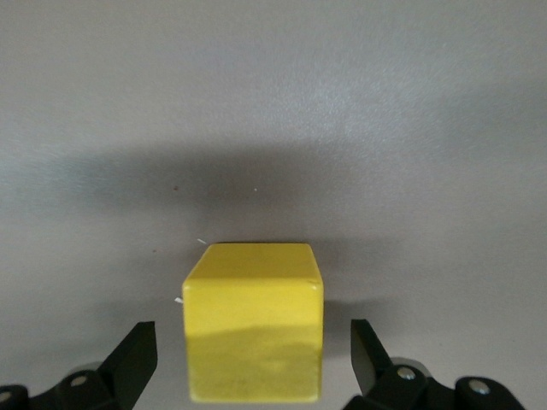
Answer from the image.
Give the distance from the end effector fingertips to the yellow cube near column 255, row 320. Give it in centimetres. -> 4.7 cm
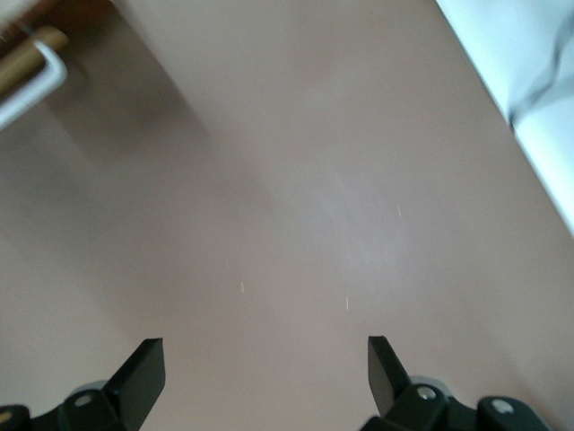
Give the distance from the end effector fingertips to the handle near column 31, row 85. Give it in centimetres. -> 41.1 cm
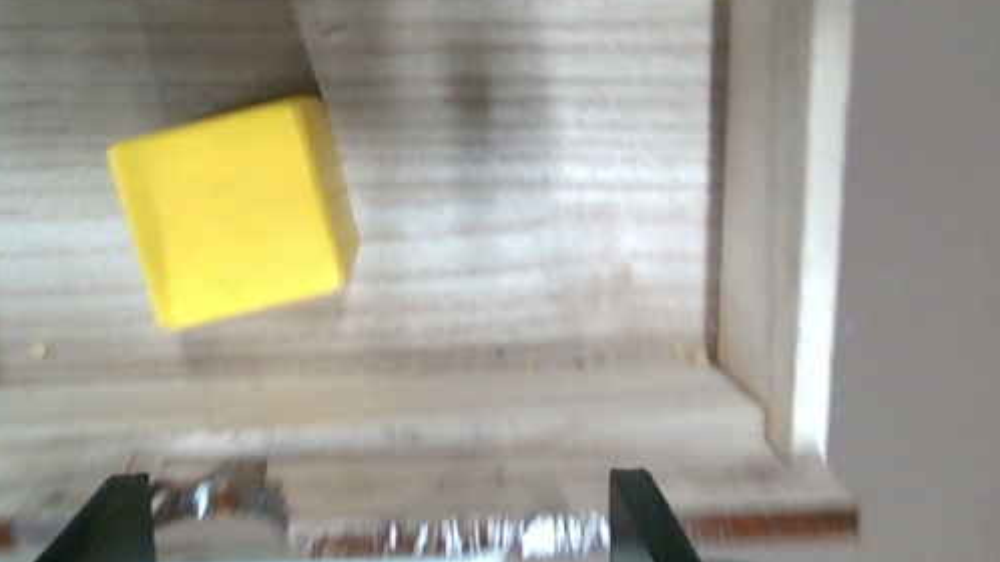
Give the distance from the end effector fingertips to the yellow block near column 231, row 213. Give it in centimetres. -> 7.5 cm
